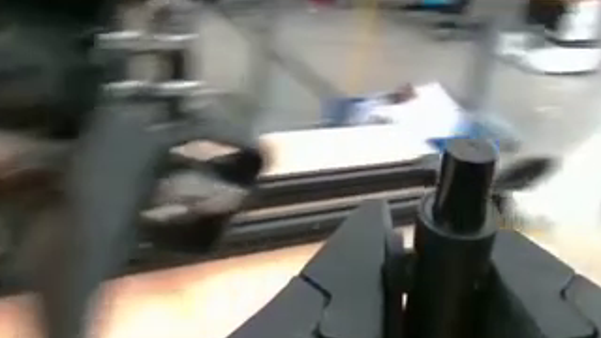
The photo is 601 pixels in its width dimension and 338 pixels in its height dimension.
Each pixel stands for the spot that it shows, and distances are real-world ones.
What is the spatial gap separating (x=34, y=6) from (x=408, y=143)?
492 mm

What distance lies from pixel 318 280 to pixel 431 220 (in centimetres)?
1.8

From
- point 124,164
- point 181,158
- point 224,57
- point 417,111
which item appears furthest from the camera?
point 224,57

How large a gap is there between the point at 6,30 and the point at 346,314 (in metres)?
0.15

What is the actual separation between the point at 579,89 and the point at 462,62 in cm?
76.8

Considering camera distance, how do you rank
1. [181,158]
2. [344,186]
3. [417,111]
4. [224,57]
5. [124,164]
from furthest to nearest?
[224,57]
[417,111]
[344,186]
[181,158]
[124,164]

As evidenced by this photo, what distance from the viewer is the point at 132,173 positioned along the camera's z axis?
6.98 inches

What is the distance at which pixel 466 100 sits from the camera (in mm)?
3070

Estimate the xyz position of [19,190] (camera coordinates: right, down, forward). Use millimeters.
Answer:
(-83, 6, 187)

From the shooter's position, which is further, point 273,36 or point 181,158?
point 273,36

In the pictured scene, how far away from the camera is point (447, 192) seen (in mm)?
77

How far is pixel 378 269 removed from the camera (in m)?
0.08

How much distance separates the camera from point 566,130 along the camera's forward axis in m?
3.09

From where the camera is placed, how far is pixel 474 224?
0.252 ft

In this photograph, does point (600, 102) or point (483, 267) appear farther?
point (600, 102)

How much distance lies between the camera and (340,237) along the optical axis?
87 mm

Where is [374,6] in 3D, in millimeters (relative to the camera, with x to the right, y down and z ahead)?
(607, -1318, 4779)

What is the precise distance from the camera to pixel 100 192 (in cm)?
16.9

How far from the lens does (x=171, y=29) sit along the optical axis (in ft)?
6.71

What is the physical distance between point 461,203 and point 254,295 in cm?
34.4

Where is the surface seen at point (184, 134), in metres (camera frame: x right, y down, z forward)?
(-0.039, -0.012, 0.208)

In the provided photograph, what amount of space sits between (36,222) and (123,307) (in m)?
0.20
